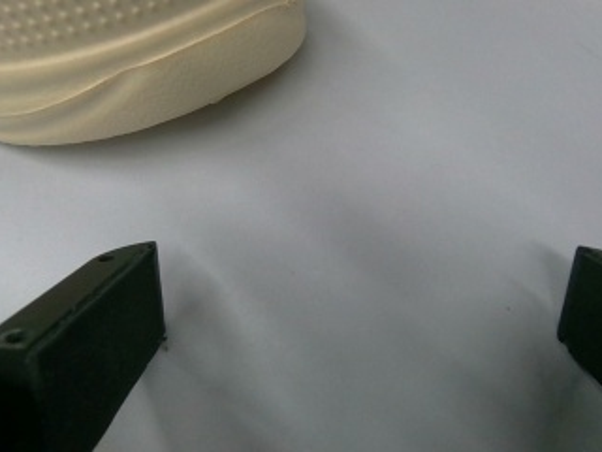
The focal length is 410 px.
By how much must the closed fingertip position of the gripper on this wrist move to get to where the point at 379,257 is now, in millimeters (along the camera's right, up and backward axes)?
(8, 0, -1)

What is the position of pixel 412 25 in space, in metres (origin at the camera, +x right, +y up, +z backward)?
(0.041, 0.074, -0.149)

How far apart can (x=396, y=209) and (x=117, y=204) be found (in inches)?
3.21

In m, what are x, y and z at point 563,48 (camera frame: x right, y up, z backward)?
(0.094, 0.064, -0.141)

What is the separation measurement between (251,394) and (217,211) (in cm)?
5.1

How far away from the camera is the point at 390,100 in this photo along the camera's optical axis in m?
0.14

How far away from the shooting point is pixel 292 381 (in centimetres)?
10.0

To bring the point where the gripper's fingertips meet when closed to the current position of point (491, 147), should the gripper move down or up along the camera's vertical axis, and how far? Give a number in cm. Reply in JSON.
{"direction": "up", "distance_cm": 3.3}

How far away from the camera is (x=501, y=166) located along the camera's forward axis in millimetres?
123

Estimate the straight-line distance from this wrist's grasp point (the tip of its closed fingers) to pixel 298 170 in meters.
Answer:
0.03

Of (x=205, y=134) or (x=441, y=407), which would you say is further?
(x=205, y=134)

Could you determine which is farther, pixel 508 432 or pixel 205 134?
pixel 205 134

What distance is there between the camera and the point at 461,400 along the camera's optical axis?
0.10 metres

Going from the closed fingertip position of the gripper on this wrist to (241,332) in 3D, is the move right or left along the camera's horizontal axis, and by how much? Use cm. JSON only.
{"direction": "left", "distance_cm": 2.9}

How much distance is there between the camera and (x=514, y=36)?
144 mm

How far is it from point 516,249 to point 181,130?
0.11 m

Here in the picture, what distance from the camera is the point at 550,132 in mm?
126

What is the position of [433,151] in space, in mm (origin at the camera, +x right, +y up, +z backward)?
(42, 23, -127)

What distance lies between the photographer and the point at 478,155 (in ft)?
0.41

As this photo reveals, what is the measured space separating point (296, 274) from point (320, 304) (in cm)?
1.1

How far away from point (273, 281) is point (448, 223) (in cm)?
5.3

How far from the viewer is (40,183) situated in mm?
128

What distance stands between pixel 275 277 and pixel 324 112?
2.29 inches

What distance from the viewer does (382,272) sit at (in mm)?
111
